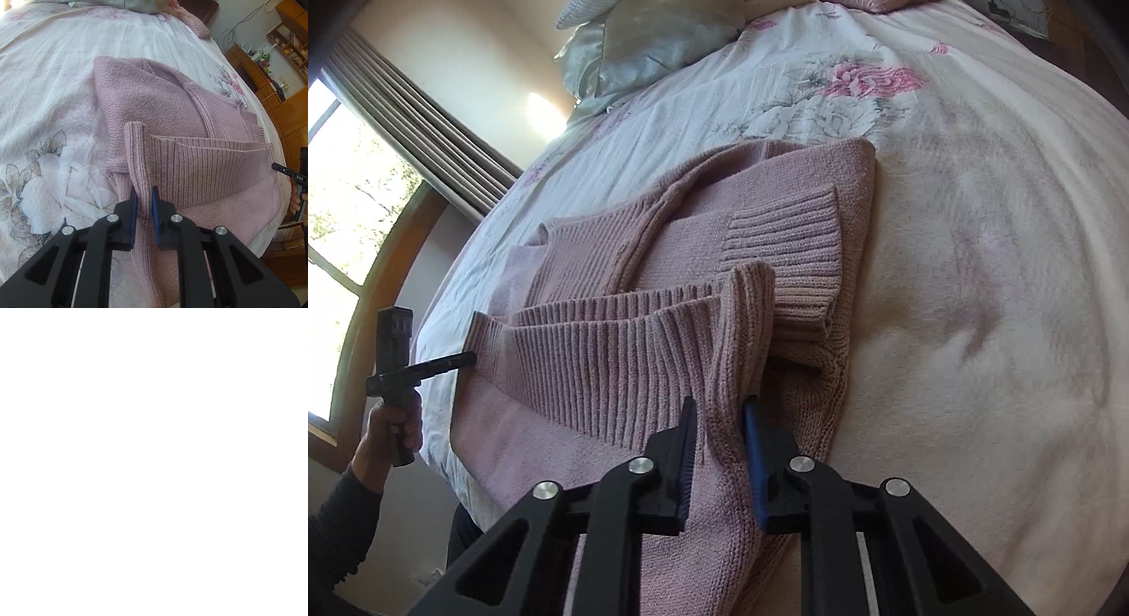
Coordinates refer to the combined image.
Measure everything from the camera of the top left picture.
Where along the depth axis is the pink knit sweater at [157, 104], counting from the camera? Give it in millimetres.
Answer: Approximately 174 mm.
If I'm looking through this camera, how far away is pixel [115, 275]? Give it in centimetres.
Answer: 9 cm from the camera.
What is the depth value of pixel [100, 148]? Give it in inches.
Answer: Approximately 5 in.
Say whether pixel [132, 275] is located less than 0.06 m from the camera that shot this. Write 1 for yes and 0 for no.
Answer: 0
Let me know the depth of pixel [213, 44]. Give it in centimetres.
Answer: Maybe 87 cm.
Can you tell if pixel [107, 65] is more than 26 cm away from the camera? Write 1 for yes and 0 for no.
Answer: 0
